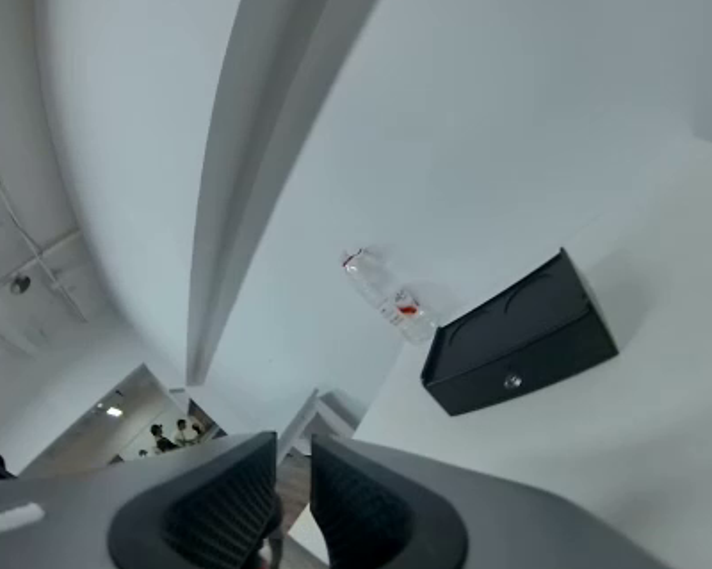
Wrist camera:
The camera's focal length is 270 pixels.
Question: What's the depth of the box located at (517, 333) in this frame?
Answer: Along the camera's viewing axis, the box located at (517, 333) is 31.7 centimeters out.

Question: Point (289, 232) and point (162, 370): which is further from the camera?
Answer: In this photo, of point (289, 232) and point (162, 370), the more distant one is point (162, 370).

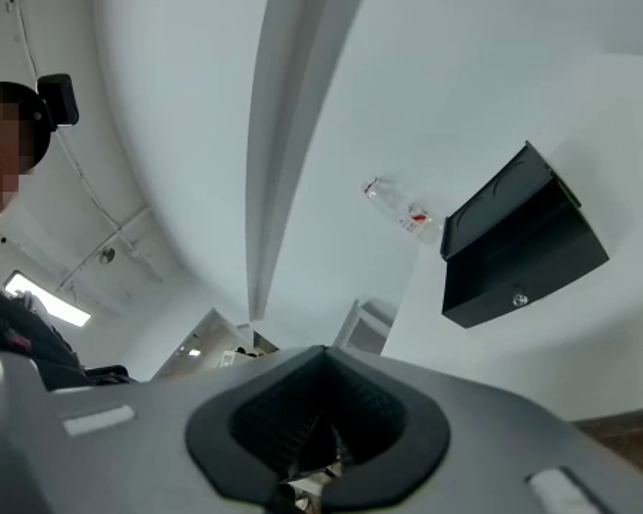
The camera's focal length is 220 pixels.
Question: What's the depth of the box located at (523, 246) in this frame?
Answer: Along the camera's viewing axis, the box located at (523, 246) is 27.3 centimeters out.

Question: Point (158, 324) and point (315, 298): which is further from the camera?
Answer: In this photo, of point (158, 324) and point (315, 298), the more distant one is point (158, 324).

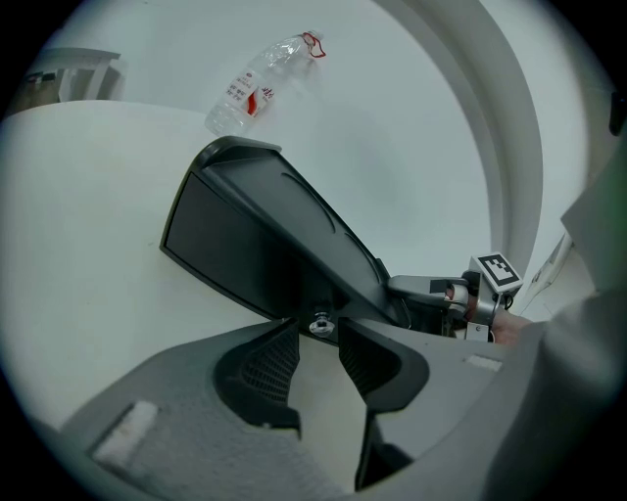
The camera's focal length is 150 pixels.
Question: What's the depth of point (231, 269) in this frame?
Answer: Along the camera's viewing axis, point (231, 269) is 8.2 centimeters out.

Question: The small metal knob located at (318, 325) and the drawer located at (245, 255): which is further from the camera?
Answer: In this photo, of the small metal knob located at (318, 325) and the drawer located at (245, 255), the more distant one is the small metal knob.

